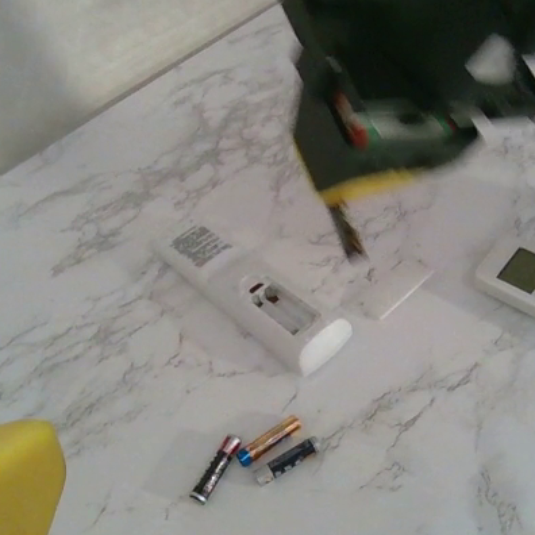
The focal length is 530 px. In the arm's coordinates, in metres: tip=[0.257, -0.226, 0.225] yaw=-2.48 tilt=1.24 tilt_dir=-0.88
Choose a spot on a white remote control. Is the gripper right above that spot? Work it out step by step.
White remote control: at (247, 296)
Going straight down, the gripper lands: below the image
Offset right in the image ≈ -0.076 m
Offset up in the image ≈ 0.204 m
Image right, in the arm's axes = (cos(yaw), sin(yaw)) = (cos(-2.48), sin(-2.48)) = (-0.789, -0.614)
Image up, in the arm's axes = (-sin(yaw), cos(yaw)) = (0.614, -0.789)
Move = offset right × image right + offset up × image up = -0.076 × (-0.789, -0.614) + 0.204 × (0.614, -0.789) = (0.185, -0.114) m
Target = tip + move = (0.257, -0.226) + (0.185, -0.114) = (0.442, -0.340) m
Length of the move = √(0.185² + (-0.114)²) = 0.217 m
Lined up (within 0.02 m)? 0.217 ≥ 0.02, so no
